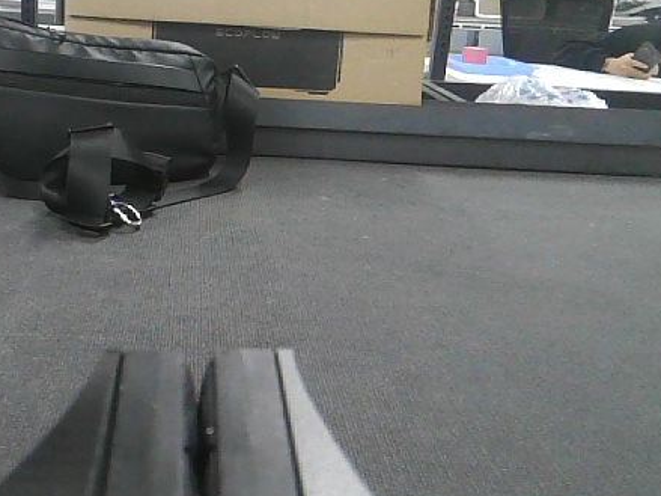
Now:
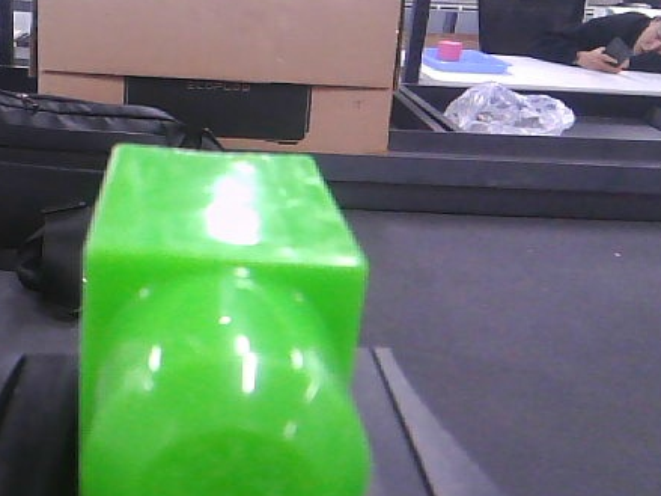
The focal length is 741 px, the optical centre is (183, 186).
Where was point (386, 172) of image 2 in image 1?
[421, 122]
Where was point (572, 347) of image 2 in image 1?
[627, 270]
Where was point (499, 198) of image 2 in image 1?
[538, 152]
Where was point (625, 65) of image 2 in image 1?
[655, 71]
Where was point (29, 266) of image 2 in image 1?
[53, 186]
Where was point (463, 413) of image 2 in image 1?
[514, 317]
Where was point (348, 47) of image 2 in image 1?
out of view
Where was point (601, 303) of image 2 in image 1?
[653, 238]
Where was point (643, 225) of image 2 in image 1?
out of view
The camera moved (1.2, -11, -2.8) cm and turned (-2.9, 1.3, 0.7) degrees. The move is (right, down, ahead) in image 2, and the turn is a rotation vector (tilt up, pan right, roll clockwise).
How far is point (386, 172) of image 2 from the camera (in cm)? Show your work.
In image 1: (421, 122)
Lens distortion: small
Without the rotation = (421, 122) rotated by (2.9, -1.3, -0.7) degrees = (403, 82)
Shift in y = 82 − 172 = -90 px
Pixels from centre = 82 − 186 = -104 px
Depth = (focal length × move down − pixels from centre × move ahead) ÷ shift = (741 × (-11) − (-104) × (-2.8)) ÷ (-90) = (-8151 − 291.2) ÷ (-90) = -8442.2 ÷ (-90) = 93.8 cm
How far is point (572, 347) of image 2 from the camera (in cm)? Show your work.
In image 1: (627, 270)
Lens distortion: small
Without the rotation = (627, 270) rotated by (2.9, -1.3, -0.7) degrees = (603, 226)
Shift in y = 226 − 347 = -121 px
Pixels from centre = 226 − 186 = 40 px
Depth = (focal length × move down − pixels from centre × move ahead) ÷ shift = (741 × (-11) − 40 × (-2.8)) ÷ (-121) = (-8151 − (-112)) ÷ (-121) = -8039 ÷ (-121) = 66.4 cm
